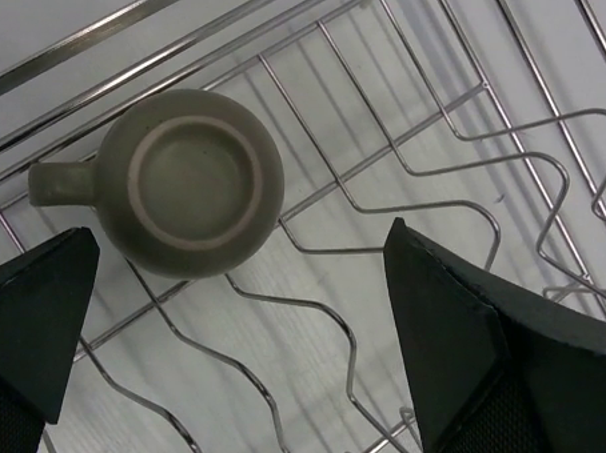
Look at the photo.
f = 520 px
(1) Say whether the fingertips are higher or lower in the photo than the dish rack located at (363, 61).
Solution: In the photo, the fingertips appear lower than the dish rack located at (363, 61).
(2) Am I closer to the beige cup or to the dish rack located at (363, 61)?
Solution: Closest is the beige cup.
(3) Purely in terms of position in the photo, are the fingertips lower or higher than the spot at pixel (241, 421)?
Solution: In the photo, the fingertips appear higher than the spot at pixel (241, 421).
